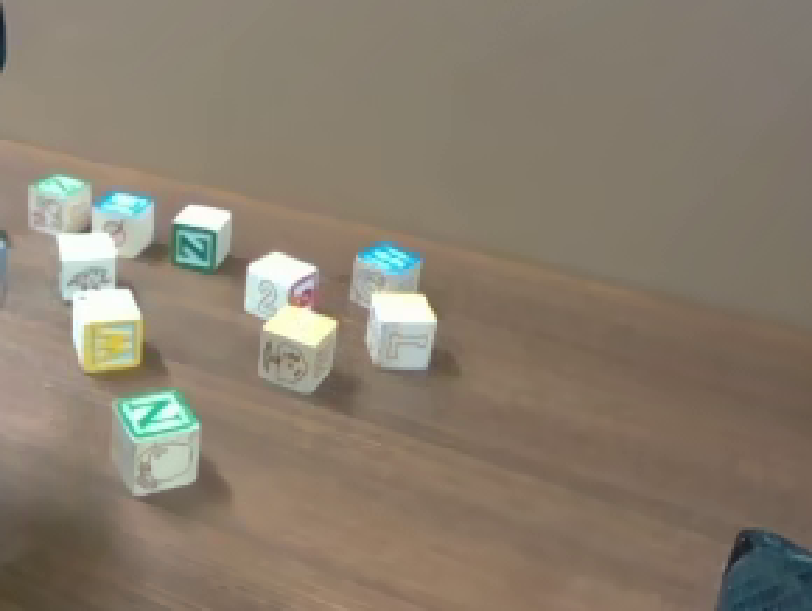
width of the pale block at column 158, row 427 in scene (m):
0.035
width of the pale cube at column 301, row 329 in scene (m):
0.037
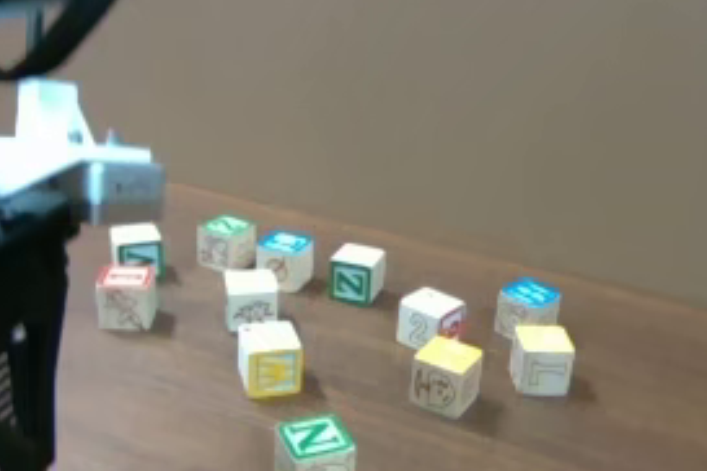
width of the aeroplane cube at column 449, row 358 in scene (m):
0.037
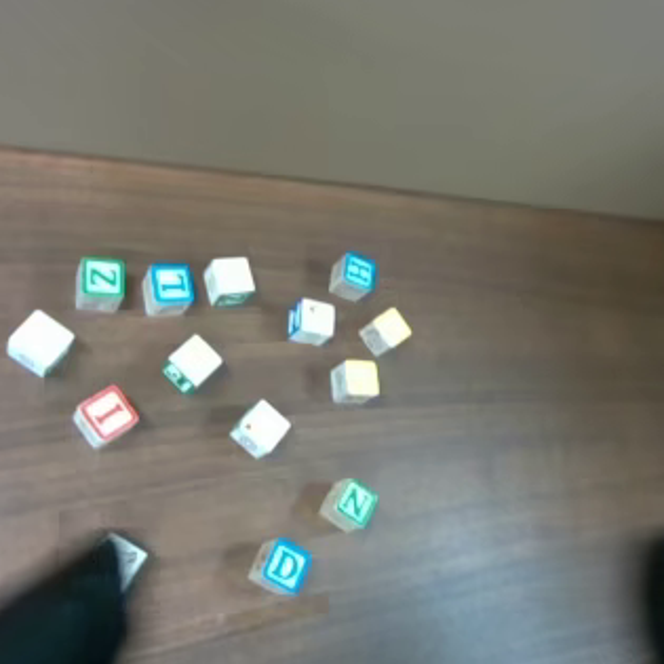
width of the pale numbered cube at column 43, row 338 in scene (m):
0.034
